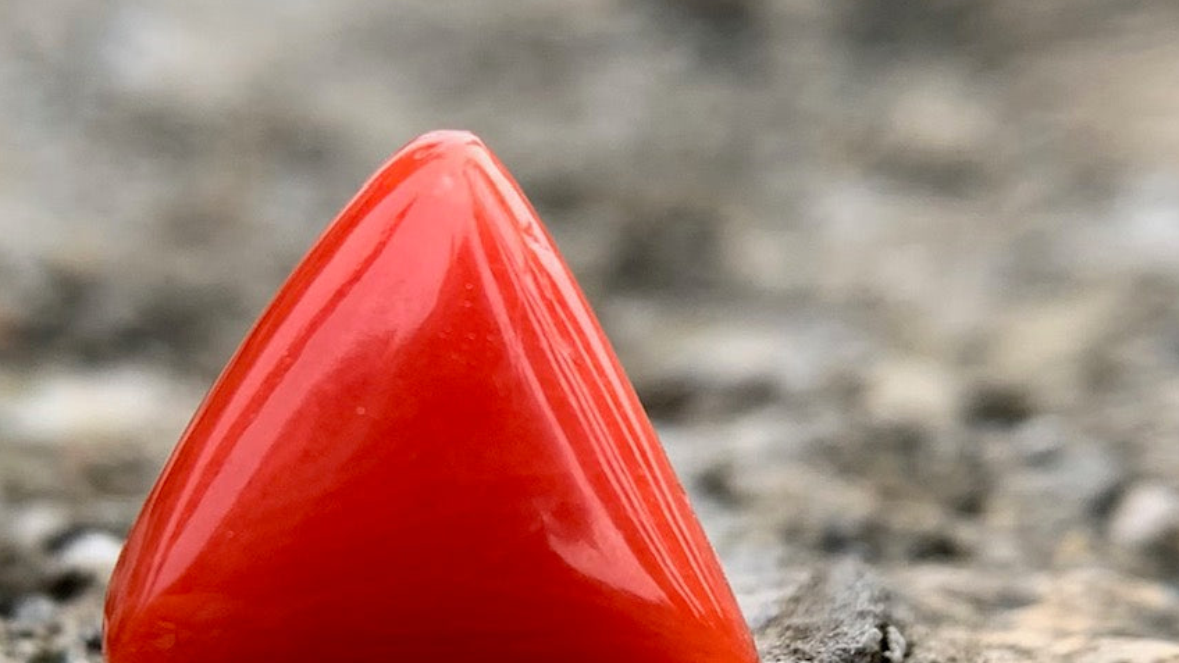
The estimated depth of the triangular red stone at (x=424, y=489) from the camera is 4.4 centimeters.
